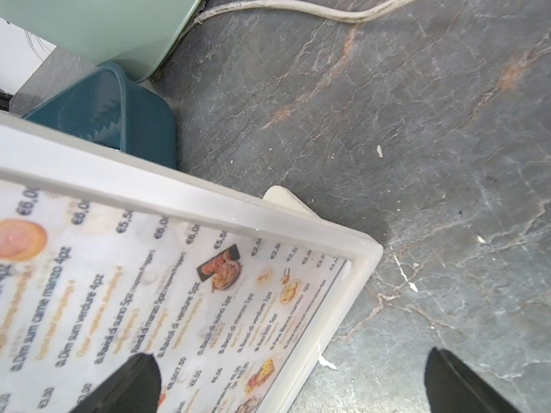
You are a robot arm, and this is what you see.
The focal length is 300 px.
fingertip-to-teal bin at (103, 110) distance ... 39.3 centimeters
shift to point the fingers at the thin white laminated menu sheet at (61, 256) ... left by 7.8 centimeters, up by 2.7 centimeters
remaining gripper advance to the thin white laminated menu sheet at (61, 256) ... 1.7 centimeters
